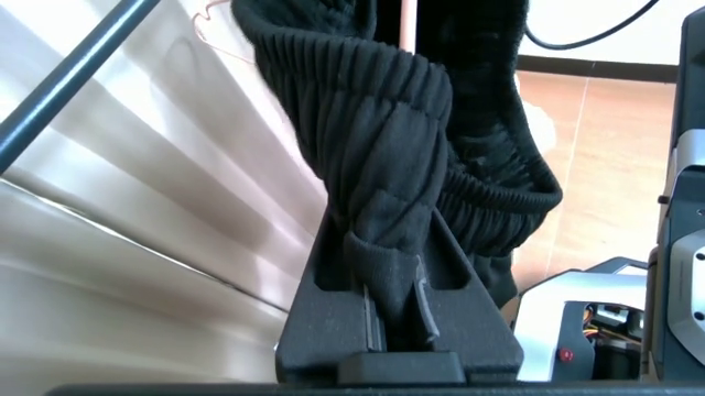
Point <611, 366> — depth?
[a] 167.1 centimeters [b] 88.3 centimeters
[b]
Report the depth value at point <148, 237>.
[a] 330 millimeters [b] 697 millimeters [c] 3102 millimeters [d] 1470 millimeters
[b]
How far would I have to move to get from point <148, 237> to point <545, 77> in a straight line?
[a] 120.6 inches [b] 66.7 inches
[b]
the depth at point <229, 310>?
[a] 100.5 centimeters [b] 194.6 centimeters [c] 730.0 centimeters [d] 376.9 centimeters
[a]
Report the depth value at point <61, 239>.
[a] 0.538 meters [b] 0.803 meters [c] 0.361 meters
[a]
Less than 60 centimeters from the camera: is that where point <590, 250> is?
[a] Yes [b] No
[b]
